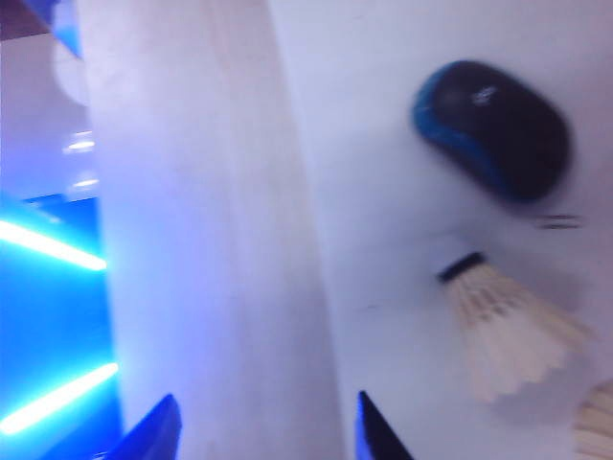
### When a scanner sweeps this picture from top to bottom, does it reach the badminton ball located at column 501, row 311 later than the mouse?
yes

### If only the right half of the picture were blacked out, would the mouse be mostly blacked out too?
yes

